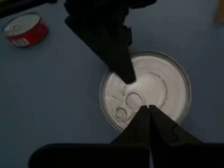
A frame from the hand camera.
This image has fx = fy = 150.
Could a parallel gripper set to 200 mm close around the red-labelled can near (26,29)? Reply YES or NO.
=> YES
How far into the scene is the red-labelled can near (26,29), counting from the camera? A rough figure will do.
=> Around 308 mm.
